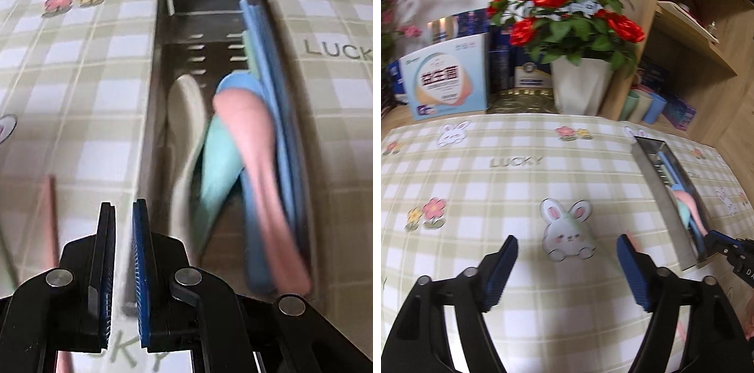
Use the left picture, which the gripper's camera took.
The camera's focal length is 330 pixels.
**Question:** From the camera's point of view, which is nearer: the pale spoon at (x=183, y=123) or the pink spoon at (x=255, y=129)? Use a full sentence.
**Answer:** The nearer to the camera, of the pale spoon at (x=183, y=123) and the pink spoon at (x=255, y=129), is the pink spoon.

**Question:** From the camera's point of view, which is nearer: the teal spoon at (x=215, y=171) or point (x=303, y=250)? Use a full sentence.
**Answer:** The nearer to the camera, of the teal spoon at (x=215, y=171) and point (x=303, y=250), is point (x=303, y=250).

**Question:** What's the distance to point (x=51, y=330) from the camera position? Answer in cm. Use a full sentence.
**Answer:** Relative to the camera, point (x=51, y=330) sits at a depth of 6.5 centimetres.

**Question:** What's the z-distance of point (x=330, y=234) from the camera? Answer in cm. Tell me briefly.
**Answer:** The depth of point (x=330, y=234) is 19.4 centimetres.

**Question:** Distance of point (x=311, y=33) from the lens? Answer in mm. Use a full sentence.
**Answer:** The estimated depth of point (x=311, y=33) from the camera is 277 millimetres.

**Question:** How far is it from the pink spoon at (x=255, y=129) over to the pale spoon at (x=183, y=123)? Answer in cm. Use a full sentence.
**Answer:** From the pink spoon at (x=255, y=129) to the pale spoon at (x=183, y=123) it is 5.4 centimetres.

